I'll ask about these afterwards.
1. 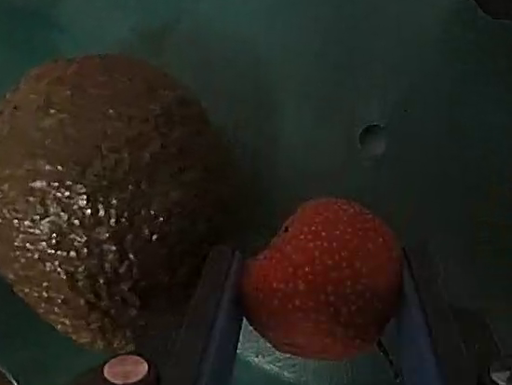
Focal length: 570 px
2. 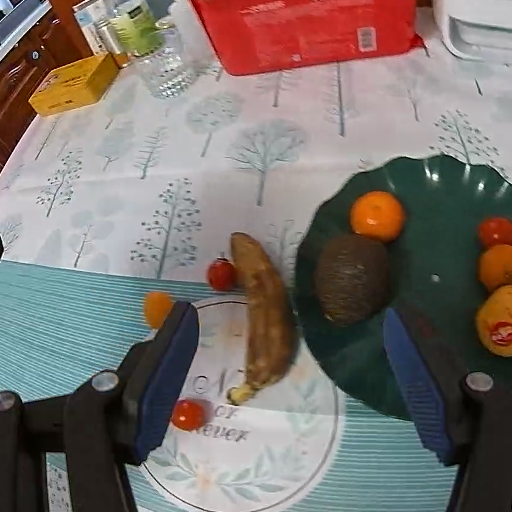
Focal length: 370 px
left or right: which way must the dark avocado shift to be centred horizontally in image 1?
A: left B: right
B

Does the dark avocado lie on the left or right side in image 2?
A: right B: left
A

